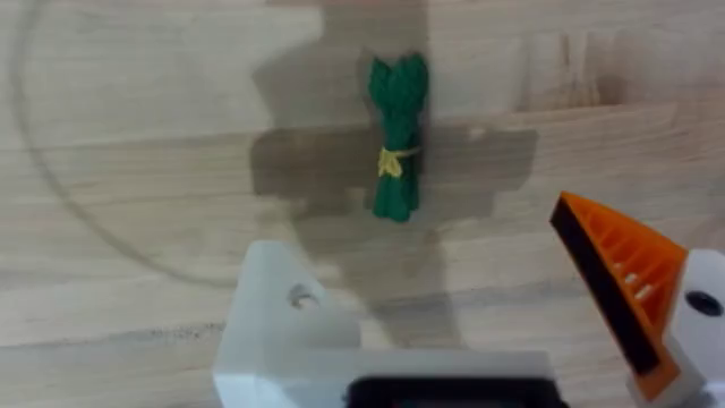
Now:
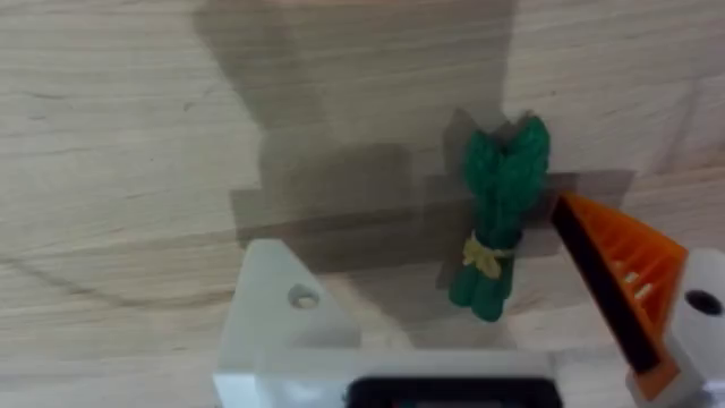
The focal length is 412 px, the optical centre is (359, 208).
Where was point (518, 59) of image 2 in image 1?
[400, 12]
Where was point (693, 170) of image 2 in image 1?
[544, 110]
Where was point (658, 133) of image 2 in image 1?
[510, 76]
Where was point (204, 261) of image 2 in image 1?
[182, 161]
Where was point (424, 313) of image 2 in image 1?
[355, 231]
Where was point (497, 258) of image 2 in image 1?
[398, 158]
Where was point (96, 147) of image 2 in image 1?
[116, 56]
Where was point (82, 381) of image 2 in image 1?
[70, 279]
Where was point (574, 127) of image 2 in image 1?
[448, 67]
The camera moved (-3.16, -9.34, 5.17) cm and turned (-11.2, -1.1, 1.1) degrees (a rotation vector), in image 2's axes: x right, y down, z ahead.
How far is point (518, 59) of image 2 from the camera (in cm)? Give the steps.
Same point in image 1: (400, 12)
Lens distortion: small
Corrected for the turn = (400, 12) rotated by (11.2, 1.1, -1.1) degrees = (409, -100)
Disparity in y = -100 - 59 = -159 px
Pixels from centre = -100 - 208 = -308 px
Depth = (focal length * move down - pixels from centre * move ahead) / disparity = (412 * (-9.34) - (-308) * 5.17) / (-159) = (-3848.08 - (-1592.36)) / (-159) = -2255.72 / (-159) = 14.2 cm
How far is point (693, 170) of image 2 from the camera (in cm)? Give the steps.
Same point in image 1: (544, 110)
Lens distortion: small
Corrected for the turn = (544, 110) rotated by (11.2, 1.1, -1.1) degrees = (564, 14)
Disparity in y = 14 - 170 = -156 px
Pixels from centre = 14 - 208 = -194 px
Depth = (focal length * move down - pixels from centre * move ahead) / disparity = (412 * (-9.34) - (-194) * 5.17) / (-156) = (-3848.08 - (-1002.98)) / (-156) = -2845.1 / (-156) = 18.2 cm
